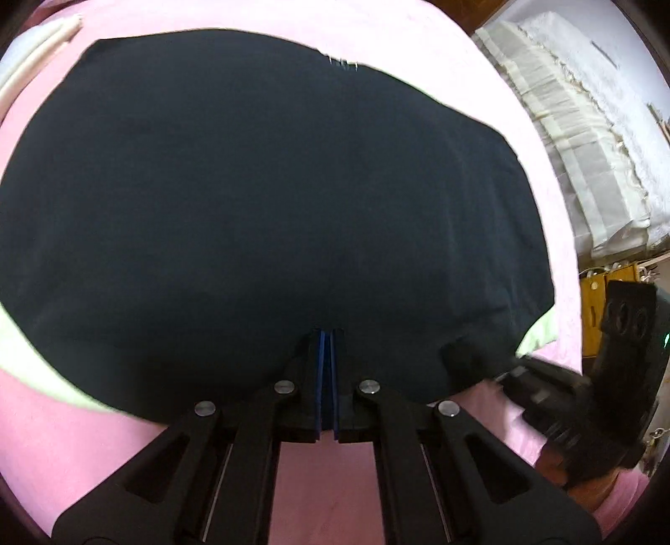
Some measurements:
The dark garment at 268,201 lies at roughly 13.1 centimeters from the camera.
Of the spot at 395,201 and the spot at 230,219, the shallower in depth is the spot at 230,219.
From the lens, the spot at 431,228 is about 16.4 centimeters away.
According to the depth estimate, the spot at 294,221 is 13.4 centimeters from the camera.
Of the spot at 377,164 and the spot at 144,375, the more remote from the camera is the spot at 377,164.
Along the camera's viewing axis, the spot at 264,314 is 12.3 centimeters out.
